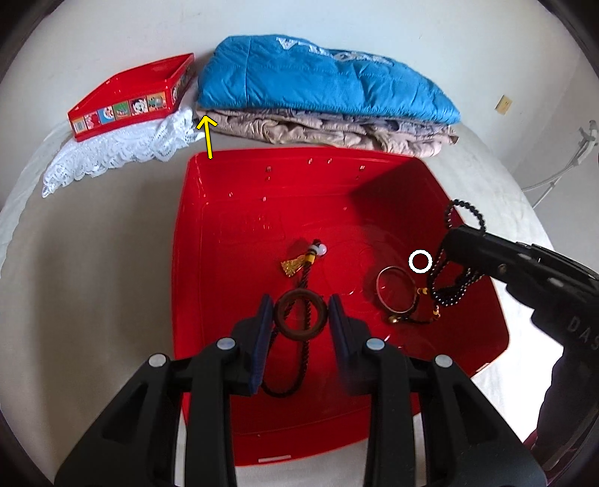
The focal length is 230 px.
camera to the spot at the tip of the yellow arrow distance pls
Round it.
29 cm
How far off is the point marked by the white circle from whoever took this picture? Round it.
23 cm
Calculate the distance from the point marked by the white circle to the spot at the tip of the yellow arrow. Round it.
35 cm
